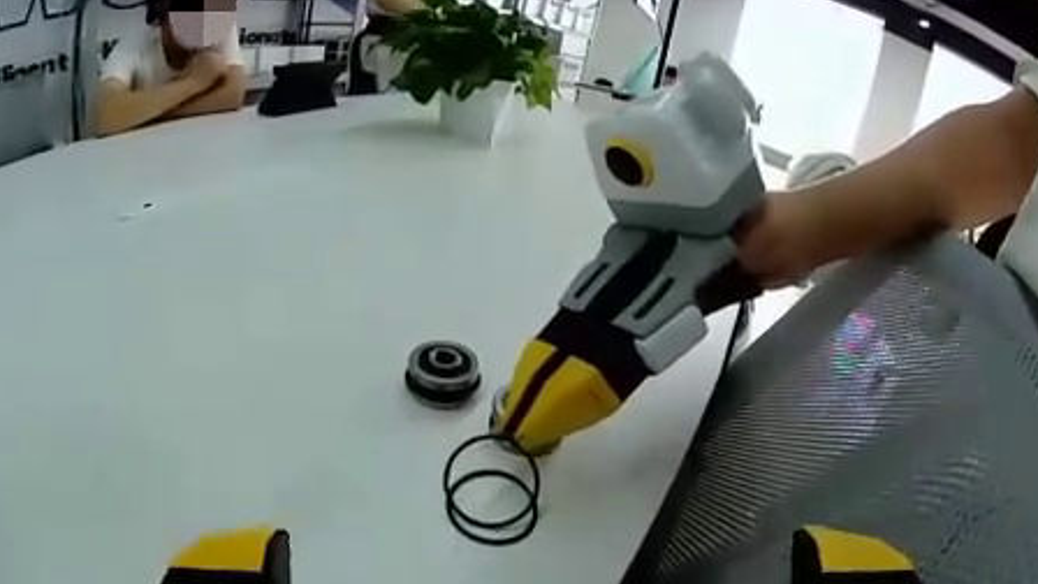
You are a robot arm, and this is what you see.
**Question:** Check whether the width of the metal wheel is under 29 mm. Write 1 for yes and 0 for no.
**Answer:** 0

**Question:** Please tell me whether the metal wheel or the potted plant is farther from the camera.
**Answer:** potted plant

